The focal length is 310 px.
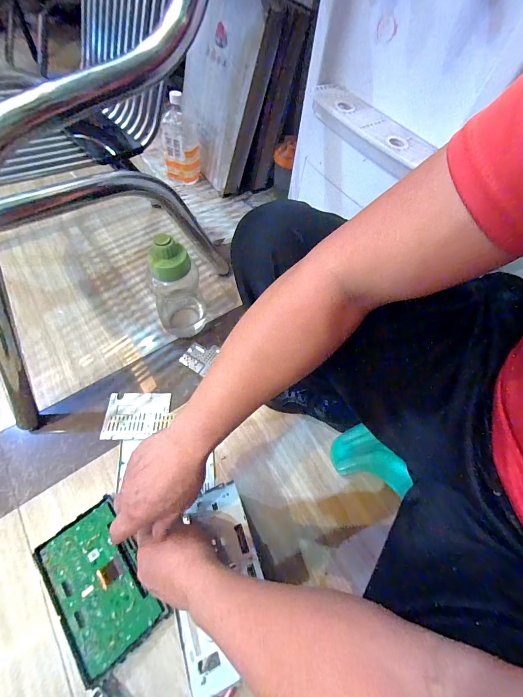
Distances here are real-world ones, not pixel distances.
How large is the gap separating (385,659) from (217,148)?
100.2 cm

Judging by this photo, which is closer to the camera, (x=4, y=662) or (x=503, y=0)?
(x=503, y=0)

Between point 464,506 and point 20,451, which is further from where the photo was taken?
point 20,451

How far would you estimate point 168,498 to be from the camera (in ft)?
1.105

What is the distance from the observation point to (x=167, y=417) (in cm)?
67.6

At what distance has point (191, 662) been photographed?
0.409 metres

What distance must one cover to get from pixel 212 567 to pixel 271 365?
226mm

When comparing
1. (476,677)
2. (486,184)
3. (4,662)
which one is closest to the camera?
(486,184)

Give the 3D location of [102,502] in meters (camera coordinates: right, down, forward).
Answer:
(-0.282, 0.268, 0.599)

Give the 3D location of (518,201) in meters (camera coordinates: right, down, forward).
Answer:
(0.147, -0.085, 0.161)

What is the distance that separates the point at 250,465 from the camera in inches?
25.36

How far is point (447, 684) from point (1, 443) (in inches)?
29.98

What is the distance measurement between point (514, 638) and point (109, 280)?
927mm

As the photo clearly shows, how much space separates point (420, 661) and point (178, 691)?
503mm

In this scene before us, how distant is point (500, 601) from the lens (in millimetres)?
278

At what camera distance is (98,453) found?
64.3 centimetres

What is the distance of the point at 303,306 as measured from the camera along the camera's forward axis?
257mm

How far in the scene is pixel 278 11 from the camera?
1.855 ft

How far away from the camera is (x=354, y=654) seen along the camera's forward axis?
0.229m

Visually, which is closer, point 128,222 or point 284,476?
point 284,476

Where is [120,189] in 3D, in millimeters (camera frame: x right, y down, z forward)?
(-215, -248, 458)

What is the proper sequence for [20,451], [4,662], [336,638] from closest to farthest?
1. [336,638]
2. [4,662]
3. [20,451]

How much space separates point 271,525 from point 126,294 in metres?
0.636
